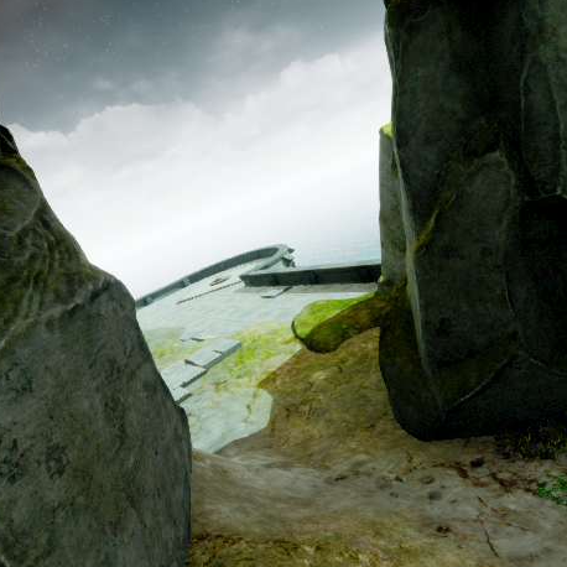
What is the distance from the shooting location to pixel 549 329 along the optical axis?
548 cm

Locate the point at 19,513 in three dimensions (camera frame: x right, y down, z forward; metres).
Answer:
(-1.07, 0.92, 1.69)

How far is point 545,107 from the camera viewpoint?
4.43 meters

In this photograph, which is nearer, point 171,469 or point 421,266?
point 171,469

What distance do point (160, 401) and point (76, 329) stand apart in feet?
3.84

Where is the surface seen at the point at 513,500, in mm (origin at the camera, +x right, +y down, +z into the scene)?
(2594, 2425, 4733)

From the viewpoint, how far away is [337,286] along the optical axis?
19.0 m

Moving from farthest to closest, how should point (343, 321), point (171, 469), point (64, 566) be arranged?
point (343, 321) > point (171, 469) > point (64, 566)

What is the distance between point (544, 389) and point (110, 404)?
5.61 m

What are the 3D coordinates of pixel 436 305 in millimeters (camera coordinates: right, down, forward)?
(2201, 283, 5774)

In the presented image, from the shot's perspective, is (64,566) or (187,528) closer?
(64,566)

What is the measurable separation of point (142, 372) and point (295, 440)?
5.71 metres

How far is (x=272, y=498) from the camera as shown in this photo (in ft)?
16.4

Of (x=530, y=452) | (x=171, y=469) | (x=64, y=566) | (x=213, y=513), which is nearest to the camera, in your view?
(x=64, y=566)

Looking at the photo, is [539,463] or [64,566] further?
[539,463]

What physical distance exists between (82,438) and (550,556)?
423 centimetres

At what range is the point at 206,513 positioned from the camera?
4100 millimetres

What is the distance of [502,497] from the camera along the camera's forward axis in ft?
15.9

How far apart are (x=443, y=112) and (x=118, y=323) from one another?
4.90m

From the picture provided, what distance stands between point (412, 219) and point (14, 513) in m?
5.80

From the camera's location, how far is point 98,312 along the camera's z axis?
7.89 ft

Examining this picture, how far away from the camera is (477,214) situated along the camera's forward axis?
5178 mm

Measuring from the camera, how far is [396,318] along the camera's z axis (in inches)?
307
